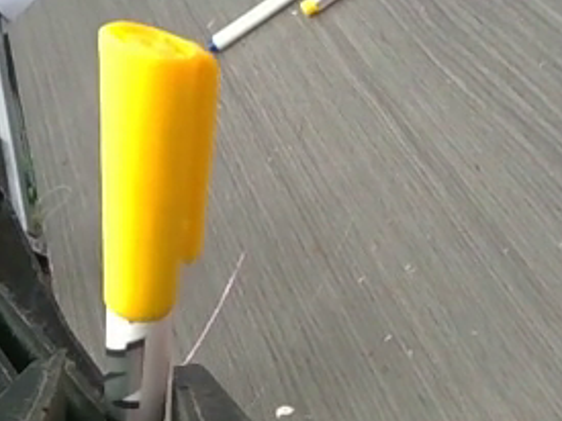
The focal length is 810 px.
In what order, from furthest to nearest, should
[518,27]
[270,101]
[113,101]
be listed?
[270,101], [518,27], [113,101]

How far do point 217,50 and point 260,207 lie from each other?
14.1 cm

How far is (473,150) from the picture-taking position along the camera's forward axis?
395mm

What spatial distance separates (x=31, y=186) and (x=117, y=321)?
19.26 inches

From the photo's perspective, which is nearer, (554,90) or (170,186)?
(170,186)

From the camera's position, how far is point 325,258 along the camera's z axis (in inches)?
15.90

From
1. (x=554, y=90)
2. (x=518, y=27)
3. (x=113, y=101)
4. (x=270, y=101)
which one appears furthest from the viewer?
(x=270, y=101)

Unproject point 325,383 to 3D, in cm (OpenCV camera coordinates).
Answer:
(2.0, 7.8, 36.6)

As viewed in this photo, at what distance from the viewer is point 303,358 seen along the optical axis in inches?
14.89

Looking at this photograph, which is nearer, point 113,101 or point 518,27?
point 113,101

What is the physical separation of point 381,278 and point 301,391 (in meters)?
0.063

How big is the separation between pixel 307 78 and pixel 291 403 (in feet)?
0.651

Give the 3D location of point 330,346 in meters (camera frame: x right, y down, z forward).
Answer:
(0.022, 0.063, 0.375)

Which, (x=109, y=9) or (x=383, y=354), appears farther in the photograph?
(x=109, y=9)

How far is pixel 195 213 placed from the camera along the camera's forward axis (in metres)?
0.108

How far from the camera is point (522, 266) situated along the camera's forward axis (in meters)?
0.352

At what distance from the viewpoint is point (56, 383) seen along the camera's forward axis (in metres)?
0.126

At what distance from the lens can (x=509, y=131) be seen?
39.1cm

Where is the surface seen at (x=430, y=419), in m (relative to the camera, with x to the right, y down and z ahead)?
(0.059, 0.085, 0.333)

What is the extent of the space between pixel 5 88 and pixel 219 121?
26.3cm

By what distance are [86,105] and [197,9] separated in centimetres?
10.6

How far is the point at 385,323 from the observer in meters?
0.368

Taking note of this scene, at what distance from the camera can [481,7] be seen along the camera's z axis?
0.441 metres
